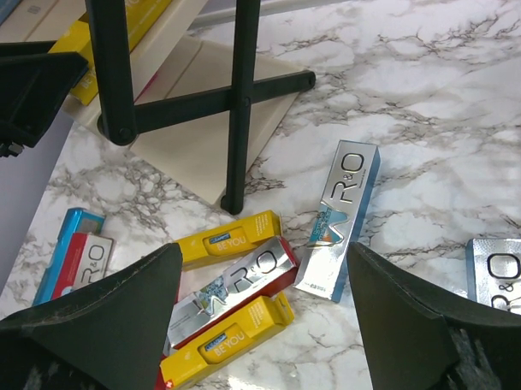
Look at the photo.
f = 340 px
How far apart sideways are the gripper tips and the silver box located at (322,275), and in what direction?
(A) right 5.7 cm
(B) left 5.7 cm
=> A
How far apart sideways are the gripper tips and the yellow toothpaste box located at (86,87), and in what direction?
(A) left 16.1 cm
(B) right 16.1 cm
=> A
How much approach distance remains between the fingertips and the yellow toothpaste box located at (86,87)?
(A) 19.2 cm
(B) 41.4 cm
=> A
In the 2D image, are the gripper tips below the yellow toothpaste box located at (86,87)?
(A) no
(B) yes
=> B
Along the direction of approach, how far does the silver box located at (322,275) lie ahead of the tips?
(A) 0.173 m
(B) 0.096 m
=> B
